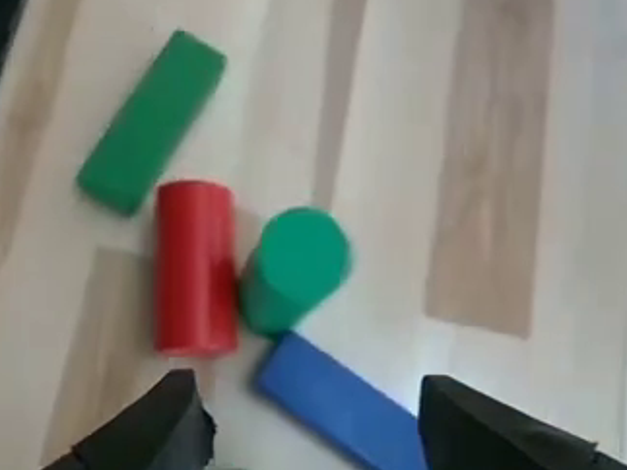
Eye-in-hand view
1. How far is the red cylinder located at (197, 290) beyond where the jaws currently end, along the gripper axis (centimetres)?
Approximately 11cm
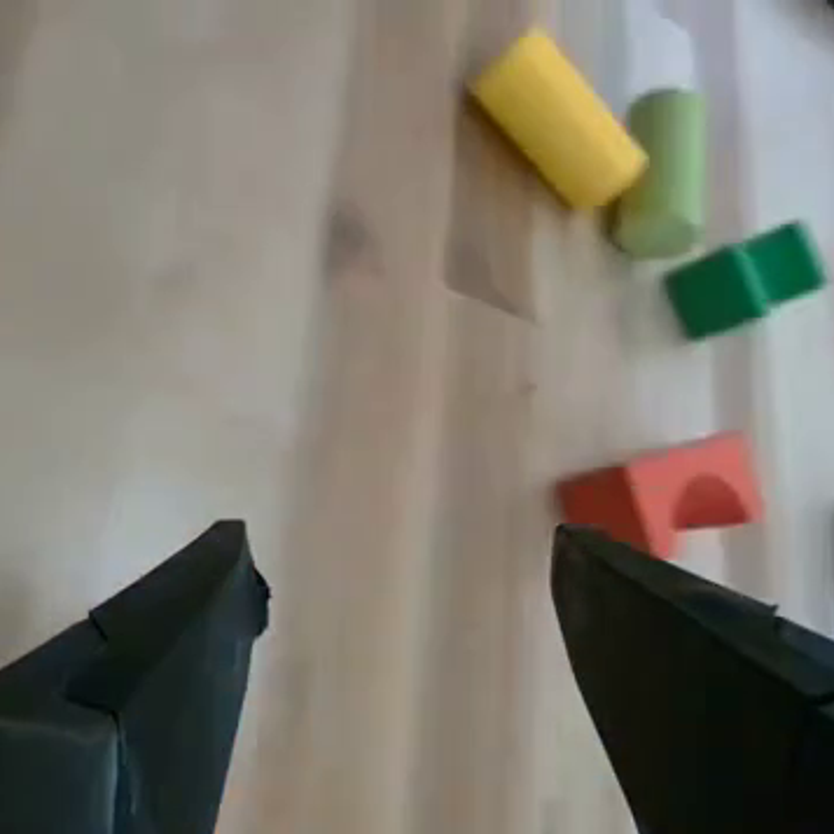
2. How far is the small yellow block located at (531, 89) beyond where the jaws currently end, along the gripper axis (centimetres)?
Approximately 18cm
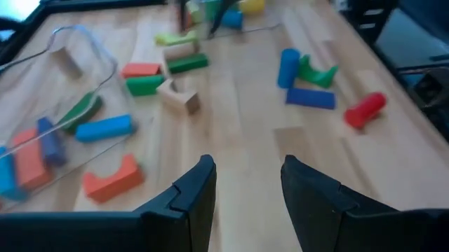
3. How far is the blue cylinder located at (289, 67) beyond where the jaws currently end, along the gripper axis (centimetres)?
Approximately 26cm
